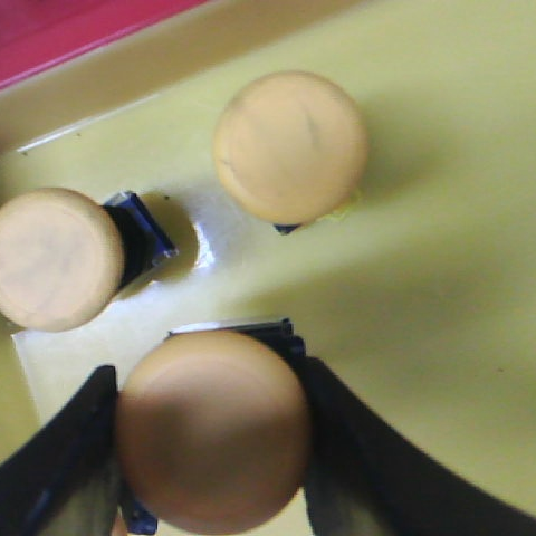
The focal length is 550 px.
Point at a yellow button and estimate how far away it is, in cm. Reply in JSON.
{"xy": [51, 245], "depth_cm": 14.3}
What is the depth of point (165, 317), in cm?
21.8
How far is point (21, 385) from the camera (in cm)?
22.5
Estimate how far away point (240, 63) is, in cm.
21.3
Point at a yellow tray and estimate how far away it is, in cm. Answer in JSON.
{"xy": [426, 295], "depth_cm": 20.5}
